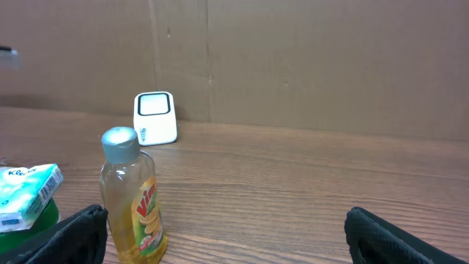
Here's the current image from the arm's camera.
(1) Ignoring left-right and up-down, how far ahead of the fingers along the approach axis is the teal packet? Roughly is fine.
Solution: Estimated 0.12 meters.
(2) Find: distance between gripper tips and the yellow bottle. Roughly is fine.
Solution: Looks like 0.17 meters.
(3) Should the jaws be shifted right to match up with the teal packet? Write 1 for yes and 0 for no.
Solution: 0
